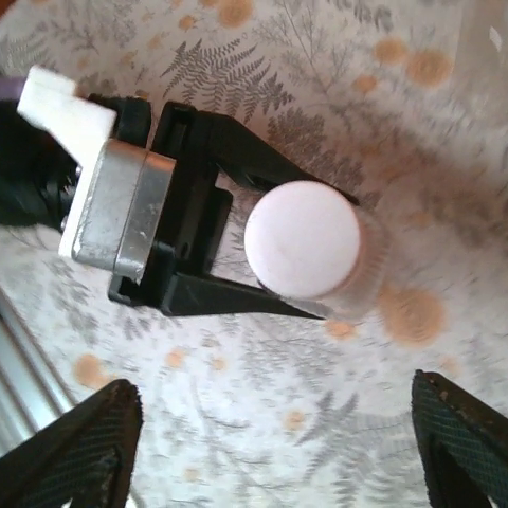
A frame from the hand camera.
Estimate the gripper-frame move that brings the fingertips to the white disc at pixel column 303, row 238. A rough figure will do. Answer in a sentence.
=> It needs 9 mm to the right, 17 mm up and 51 mm forward.
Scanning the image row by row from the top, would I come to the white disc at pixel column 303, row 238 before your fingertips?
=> Yes.
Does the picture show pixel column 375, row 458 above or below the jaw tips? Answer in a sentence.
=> In the picture, pixel column 375, row 458 is below the jaw tips.
